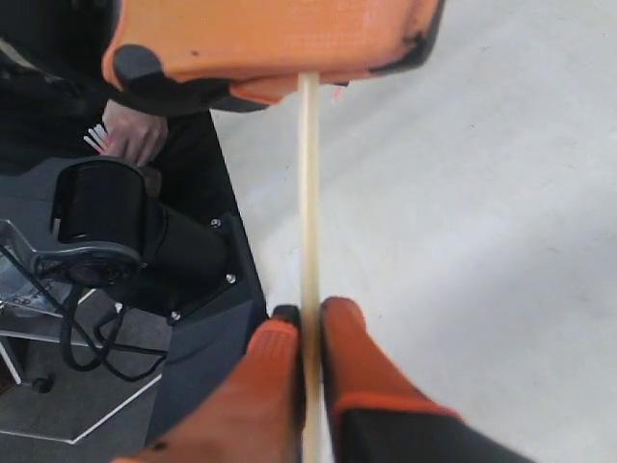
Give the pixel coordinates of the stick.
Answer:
(308, 193)

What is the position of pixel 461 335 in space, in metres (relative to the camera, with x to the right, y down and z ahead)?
(0.117, 0.094, 0.362)

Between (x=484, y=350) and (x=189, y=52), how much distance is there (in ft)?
1.05

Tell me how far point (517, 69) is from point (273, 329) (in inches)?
17.07

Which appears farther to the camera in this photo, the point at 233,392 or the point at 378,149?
the point at 378,149

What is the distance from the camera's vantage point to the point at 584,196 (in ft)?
1.20

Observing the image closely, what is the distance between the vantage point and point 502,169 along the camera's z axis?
0.41m

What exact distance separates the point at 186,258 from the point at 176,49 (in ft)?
1.24

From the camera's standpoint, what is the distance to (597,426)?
29.5 centimetres

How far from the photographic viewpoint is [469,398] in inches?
13.35

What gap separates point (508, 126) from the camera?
16.83 inches

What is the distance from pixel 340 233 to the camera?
464mm

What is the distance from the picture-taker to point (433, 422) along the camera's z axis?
68 millimetres

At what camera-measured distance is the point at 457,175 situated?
0.43 metres

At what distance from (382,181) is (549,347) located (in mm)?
207

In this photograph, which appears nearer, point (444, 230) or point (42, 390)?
point (444, 230)

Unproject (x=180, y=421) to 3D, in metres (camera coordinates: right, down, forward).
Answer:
(-0.019, 0.031, 0.070)

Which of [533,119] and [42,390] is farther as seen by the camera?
[42,390]
